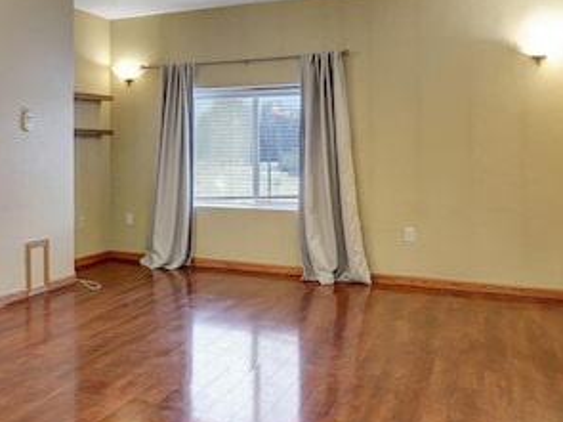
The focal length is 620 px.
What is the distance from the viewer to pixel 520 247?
578 centimetres

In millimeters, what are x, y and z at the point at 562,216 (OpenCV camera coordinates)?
(2222, 15, 5677)

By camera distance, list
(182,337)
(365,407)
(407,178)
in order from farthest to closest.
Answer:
(407,178)
(182,337)
(365,407)

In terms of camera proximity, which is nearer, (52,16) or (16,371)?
(16,371)

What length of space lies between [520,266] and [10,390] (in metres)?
4.33

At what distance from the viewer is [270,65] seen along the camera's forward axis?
6204 mm

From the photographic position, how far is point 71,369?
342cm

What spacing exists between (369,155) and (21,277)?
333cm

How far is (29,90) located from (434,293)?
3886 millimetres

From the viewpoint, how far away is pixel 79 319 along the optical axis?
4.41 meters

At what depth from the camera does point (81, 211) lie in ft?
20.9

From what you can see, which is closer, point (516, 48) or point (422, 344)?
point (422, 344)

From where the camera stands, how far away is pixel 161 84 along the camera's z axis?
6.43 m

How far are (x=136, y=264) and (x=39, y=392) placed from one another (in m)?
3.62

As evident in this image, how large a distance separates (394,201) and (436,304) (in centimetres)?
105

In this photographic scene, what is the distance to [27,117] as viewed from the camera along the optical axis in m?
4.78

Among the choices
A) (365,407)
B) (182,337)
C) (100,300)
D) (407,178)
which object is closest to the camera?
(365,407)

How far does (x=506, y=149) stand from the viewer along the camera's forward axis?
18.8 ft

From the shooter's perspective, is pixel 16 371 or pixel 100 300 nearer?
pixel 16 371

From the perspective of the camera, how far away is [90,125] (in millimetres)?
6413

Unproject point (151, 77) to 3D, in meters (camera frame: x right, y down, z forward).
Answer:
(-1.42, -1.46, 6.55)

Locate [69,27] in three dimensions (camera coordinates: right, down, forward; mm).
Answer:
(-1914, -1668, 5260)

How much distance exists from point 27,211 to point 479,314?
3636mm
